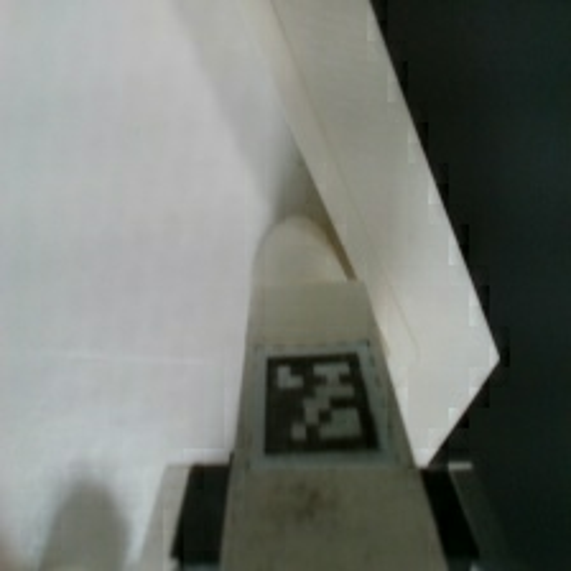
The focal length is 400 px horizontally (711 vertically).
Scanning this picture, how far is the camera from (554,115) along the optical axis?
0.483ft

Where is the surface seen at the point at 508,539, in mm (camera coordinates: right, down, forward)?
(97, 64, 178)

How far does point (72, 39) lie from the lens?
0.399 ft

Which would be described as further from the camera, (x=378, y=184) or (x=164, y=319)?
(x=164, y=319)

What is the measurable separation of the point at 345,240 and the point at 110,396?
0.293 ft

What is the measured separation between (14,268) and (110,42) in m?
0.053

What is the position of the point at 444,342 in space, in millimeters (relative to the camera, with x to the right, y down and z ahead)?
(48, 11, 126)

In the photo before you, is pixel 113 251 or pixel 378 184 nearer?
pixel 378 184

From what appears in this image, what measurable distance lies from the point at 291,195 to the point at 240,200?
0.017m

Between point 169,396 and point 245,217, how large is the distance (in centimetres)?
4.7

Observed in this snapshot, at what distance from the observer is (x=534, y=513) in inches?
7.02

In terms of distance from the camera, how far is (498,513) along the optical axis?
0.576 feet

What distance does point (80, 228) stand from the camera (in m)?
0.132

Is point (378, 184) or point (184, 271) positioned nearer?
point (378, 184)

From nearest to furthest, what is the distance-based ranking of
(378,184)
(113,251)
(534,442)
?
1. (378,184)
2. (113,251)
3. (534,442)

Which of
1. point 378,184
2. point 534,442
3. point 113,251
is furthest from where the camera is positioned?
point 534,442

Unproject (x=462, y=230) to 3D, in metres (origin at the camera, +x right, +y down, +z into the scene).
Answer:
(0.064, -0.011, 0.150)

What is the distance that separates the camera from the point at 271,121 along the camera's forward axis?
133 millimetres

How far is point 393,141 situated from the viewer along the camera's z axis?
112mm

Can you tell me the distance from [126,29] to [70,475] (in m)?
0.091

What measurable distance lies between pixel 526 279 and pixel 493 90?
0.045 metres

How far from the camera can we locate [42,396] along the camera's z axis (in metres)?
0.141

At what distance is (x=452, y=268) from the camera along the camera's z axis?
122mm
